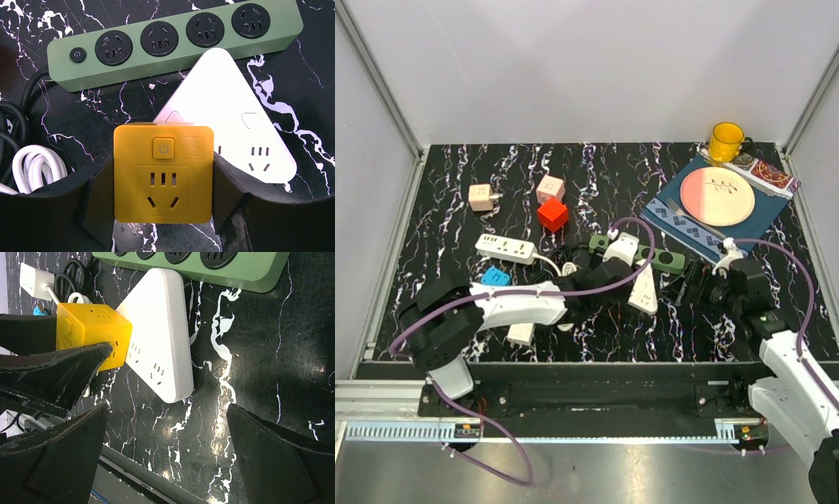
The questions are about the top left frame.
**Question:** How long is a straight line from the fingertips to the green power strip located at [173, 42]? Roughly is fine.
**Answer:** It's 4 in.

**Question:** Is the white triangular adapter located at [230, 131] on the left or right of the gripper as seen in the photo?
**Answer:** From what I can see, right.

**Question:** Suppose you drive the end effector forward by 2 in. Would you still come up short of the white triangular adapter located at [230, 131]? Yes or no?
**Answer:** no

